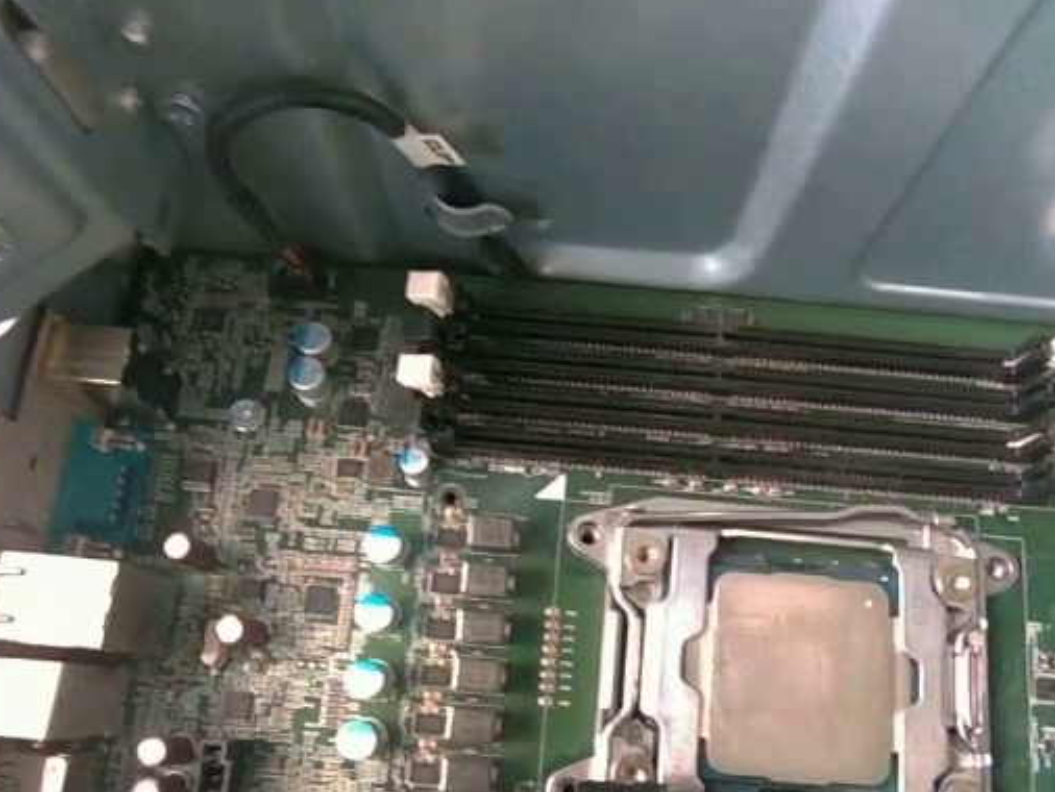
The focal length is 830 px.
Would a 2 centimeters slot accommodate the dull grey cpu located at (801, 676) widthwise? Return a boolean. false
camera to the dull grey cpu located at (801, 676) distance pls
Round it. Estimated at 17 centimeters.
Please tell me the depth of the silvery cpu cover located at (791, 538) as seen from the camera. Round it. The camera is 18 centimeters from the silvery cpu cover located at (791, 538).
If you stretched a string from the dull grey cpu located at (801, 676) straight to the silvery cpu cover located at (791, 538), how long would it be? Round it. approx 3 centimeters
